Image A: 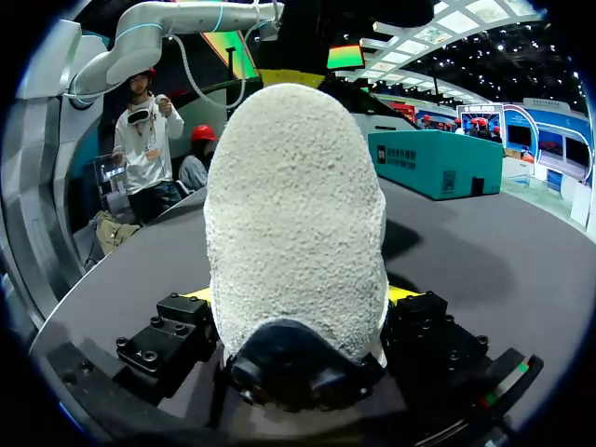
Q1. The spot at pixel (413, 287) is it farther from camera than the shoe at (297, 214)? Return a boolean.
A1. true

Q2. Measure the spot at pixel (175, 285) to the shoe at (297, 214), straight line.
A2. Around 18.0 centimetres, point to point.

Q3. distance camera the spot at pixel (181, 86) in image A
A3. Approximately 224.2 centimetres.

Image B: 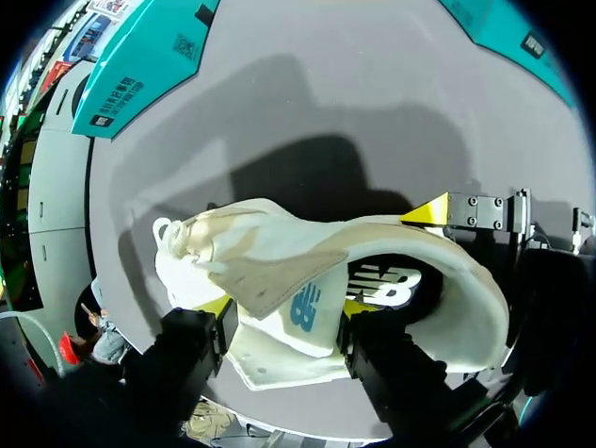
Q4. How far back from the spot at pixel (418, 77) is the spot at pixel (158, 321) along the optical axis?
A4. Approximately 15.5 centimetres.

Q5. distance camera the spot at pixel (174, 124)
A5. The camera is 22.4 centimetres from the spot at pixel (174, 124).

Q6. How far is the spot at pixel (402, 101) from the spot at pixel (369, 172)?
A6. That's roughly 7.9 centimetres.

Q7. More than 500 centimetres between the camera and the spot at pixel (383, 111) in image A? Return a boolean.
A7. false

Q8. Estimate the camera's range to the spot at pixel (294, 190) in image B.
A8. That's 17.8 centimetres.

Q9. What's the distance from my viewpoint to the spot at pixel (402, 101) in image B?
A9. 13.9 centimetres, roughly.

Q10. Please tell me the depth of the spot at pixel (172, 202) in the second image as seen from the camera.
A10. 23.1 centimetres, roughly.

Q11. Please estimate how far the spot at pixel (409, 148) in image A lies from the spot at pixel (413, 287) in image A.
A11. Roughly 36.8 centimetres in a straight line.

